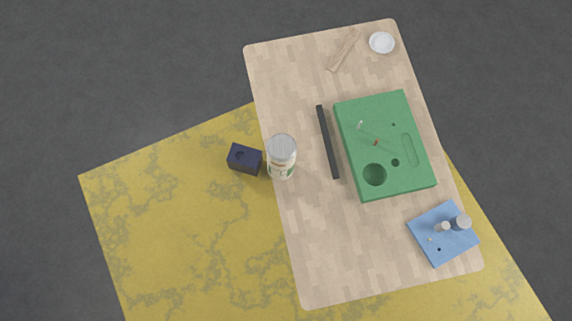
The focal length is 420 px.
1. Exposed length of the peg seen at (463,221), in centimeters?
3.2
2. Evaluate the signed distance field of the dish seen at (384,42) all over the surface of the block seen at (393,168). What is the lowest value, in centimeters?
10.0
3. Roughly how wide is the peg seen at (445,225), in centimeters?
1.6
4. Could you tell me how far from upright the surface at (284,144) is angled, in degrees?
90
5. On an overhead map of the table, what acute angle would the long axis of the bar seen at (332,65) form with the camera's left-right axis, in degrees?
59
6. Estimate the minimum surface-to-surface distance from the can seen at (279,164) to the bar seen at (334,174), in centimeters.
7.3
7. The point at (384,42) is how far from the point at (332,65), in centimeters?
13.3
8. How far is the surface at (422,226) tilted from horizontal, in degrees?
0
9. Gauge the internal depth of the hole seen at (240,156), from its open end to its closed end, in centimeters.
0.6
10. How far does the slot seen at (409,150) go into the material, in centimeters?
0.4
